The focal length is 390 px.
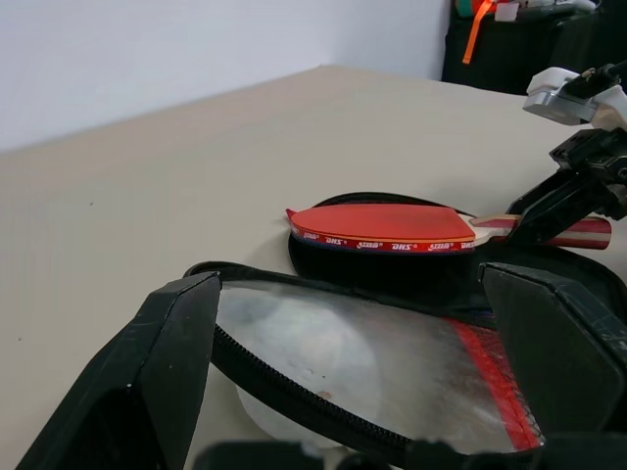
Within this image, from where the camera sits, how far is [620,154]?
23.1 cm

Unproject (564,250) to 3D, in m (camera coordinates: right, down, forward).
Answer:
(0.187, 0.007, 0.284)

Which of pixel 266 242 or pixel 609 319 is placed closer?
pixel 609 319

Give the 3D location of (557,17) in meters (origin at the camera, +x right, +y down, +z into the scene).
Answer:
(0.534, -0.497, 0.828)

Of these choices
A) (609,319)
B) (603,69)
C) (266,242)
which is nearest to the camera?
(609,319)

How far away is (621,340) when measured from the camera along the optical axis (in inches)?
2.44

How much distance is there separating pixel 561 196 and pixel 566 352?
229 millimetres

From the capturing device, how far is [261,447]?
0.05 m

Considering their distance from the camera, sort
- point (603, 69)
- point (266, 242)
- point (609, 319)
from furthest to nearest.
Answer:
point (266, 242), point (603, 69), point (609, 319)

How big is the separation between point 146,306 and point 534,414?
0.275 feet

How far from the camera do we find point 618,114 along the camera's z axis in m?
0.23

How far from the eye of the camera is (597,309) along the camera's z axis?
0.227ft

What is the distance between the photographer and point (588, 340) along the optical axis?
0.06 metres

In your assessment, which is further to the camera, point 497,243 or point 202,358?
point 497,243

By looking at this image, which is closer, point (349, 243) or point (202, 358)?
point (202, 358)

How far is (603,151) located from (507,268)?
0.21m

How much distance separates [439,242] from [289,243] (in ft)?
0.39

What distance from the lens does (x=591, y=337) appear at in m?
0.06

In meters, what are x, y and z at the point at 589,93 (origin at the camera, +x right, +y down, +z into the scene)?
(0.164, -0.089, 0.225)

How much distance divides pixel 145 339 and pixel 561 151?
296 mm

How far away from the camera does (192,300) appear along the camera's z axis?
8.2cm

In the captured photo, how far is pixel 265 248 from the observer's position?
331mm

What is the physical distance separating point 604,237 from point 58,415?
0.33m
